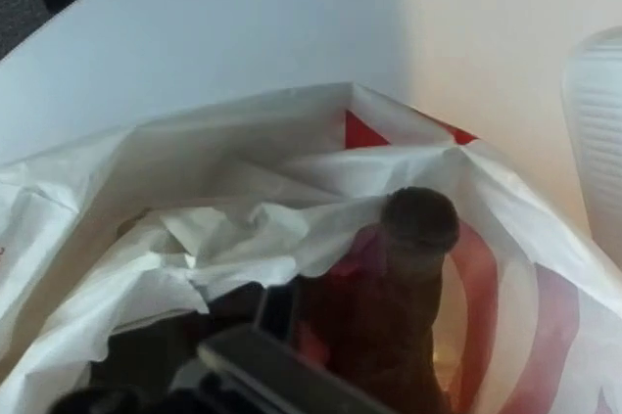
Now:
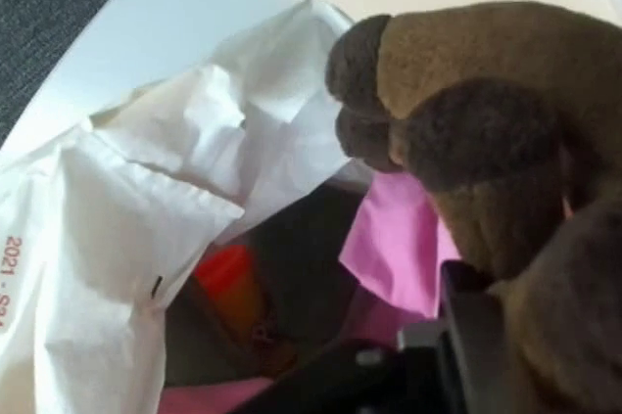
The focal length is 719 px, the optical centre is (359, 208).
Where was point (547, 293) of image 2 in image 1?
on the gripper
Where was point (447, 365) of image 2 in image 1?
on the gripper
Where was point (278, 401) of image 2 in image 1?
on the gripper
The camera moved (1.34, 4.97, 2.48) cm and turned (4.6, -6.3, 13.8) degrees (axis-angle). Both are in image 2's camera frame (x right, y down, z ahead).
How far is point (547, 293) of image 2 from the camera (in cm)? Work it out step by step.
In image 1: it moves with the camera, so can't triangulate
Depth by eye ≈ 9.9 cm
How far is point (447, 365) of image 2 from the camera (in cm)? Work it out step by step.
In image 1: it moves with the camera, so can't triangulate
Depth by eye ≈ 11.8 cm
